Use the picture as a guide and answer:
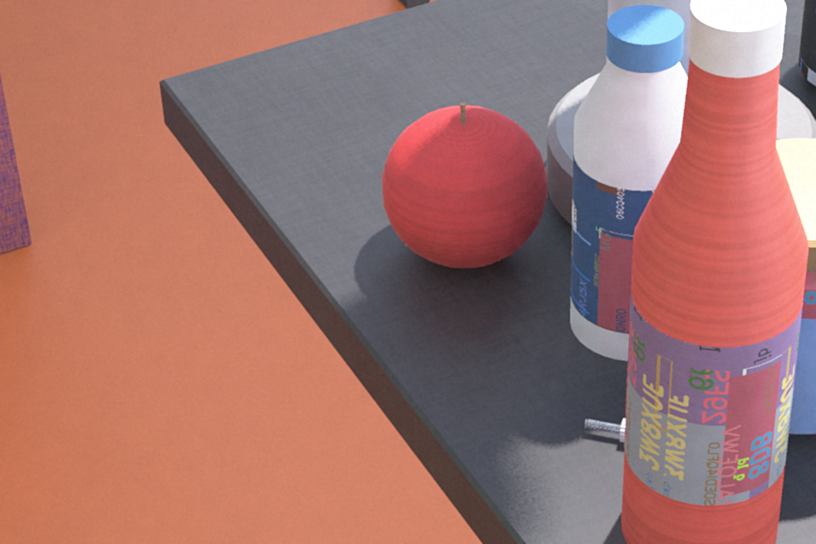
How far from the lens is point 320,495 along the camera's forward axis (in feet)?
6.43

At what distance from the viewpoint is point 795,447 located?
81.6cm

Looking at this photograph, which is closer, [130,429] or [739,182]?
[739,182]

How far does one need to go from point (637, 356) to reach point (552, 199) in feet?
0.78

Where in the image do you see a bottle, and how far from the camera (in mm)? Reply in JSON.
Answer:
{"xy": [621, 166], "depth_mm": 801}

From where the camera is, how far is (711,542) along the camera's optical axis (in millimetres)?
747

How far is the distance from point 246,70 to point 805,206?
0.37 m

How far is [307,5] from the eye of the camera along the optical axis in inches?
106.13

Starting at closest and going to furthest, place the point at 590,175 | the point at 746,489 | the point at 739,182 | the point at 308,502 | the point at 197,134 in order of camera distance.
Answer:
1. the point at 739,182
2. the point at 746,489
3. the point at 590,175
4. the point at 197,134
5. the point at 308,502

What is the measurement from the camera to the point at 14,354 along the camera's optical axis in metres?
2.14

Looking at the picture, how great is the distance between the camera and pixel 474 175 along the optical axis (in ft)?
2.86

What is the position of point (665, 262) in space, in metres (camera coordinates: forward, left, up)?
(0.681, -0.087, 0.003)

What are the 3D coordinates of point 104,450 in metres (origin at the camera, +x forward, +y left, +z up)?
(2.019, 0.303, -0.179)

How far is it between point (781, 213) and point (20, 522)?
1.39 meters

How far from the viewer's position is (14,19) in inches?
105.99

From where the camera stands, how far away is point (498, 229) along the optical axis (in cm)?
88.0

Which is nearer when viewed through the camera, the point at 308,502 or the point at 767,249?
the point at 767,249

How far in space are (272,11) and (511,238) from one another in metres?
1.84
